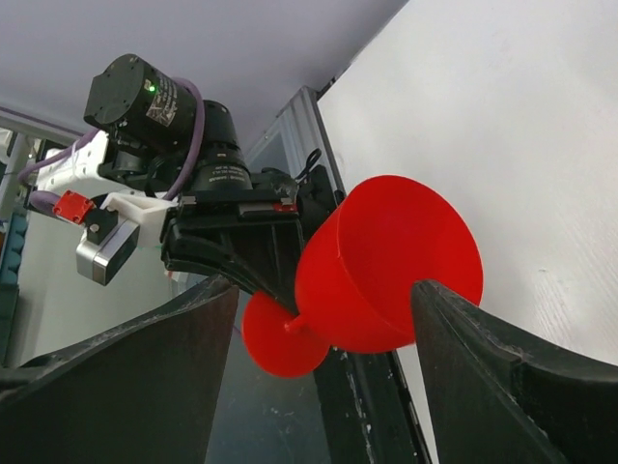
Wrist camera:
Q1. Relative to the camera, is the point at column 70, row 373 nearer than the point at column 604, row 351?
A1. Yep

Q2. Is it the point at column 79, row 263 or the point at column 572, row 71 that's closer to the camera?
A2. point at column 79, row 263

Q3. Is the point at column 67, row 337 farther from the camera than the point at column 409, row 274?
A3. Yep

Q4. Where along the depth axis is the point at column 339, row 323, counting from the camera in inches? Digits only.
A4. 7.9

